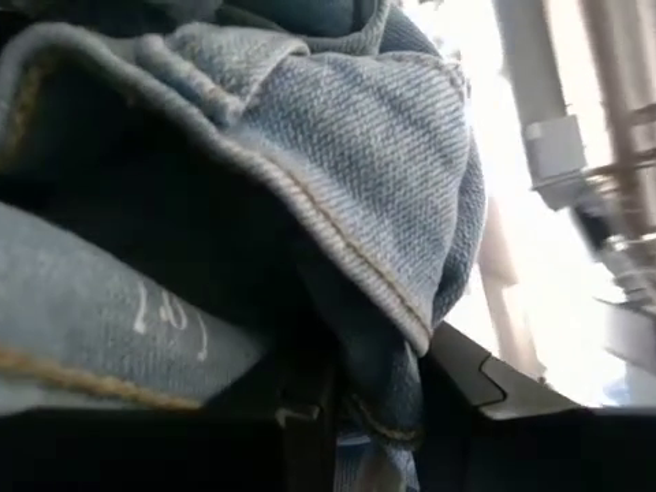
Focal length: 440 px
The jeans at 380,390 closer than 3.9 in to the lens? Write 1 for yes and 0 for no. 1
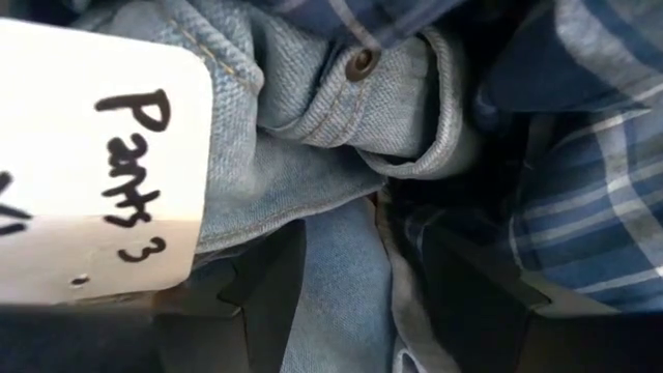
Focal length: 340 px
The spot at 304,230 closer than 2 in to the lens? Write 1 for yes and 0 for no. 0
